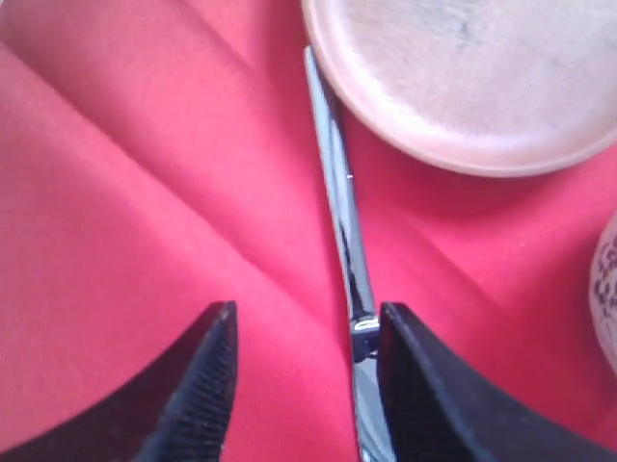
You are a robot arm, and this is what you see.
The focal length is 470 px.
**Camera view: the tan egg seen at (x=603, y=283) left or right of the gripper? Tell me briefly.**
Hmm, right.

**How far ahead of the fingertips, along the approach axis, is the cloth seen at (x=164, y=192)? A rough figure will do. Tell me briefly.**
Close to 7 cm.

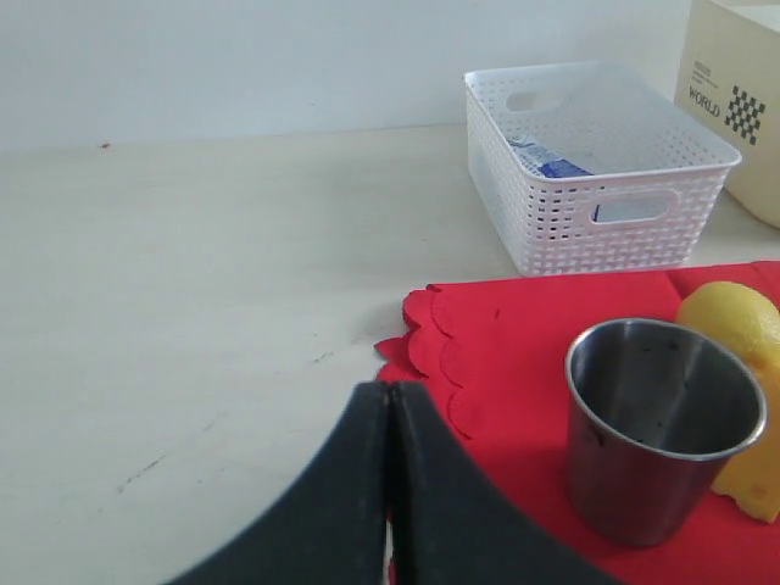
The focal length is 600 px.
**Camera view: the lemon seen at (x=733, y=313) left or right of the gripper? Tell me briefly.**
Hmm, right.

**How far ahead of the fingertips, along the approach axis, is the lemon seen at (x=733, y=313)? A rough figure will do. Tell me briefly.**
Close to 19 cm.

